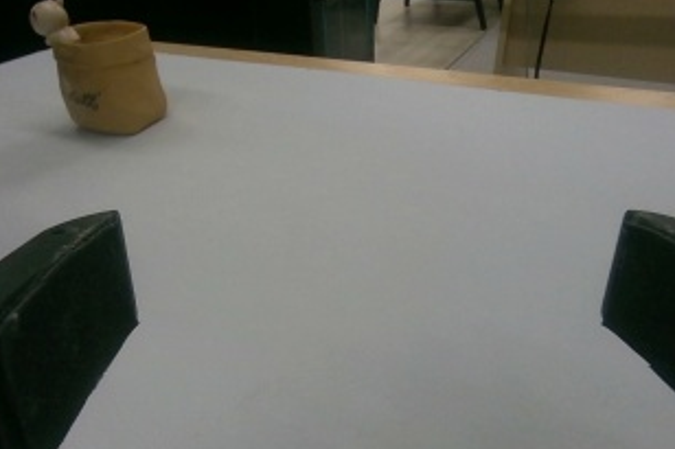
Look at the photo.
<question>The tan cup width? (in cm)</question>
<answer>Looks like 7.7 centimetres.</answer>
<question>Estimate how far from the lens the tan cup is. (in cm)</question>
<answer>Roughly 37.2 centimetres.</answer>
